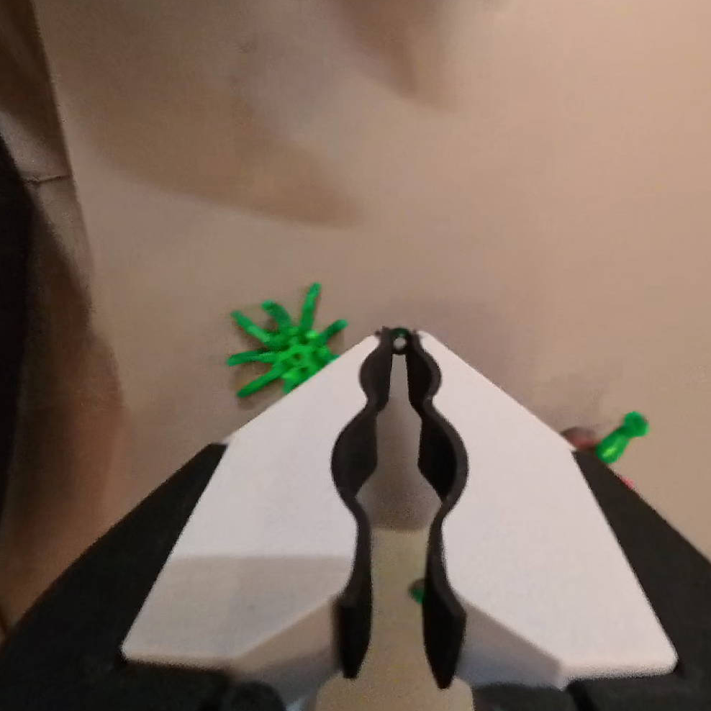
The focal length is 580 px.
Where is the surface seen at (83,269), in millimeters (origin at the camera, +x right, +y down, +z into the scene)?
(-97, -30, 222)

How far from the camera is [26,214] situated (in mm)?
223

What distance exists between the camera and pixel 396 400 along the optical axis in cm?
19.2

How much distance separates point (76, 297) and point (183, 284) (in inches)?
2.13

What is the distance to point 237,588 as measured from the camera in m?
0.071

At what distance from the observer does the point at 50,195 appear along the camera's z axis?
8.98 inches

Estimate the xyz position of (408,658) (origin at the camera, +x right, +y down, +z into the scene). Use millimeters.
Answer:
(21, 116, 213)

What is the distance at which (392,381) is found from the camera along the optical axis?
187 mm

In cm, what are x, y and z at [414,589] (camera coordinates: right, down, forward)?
(2.2, 8.5, 20.4)

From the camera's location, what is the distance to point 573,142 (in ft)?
0.552

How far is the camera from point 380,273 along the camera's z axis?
0.184 m

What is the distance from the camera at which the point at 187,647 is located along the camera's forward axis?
0.065m

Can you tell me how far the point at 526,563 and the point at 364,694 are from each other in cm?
18.2

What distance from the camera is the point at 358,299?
18.7 cm
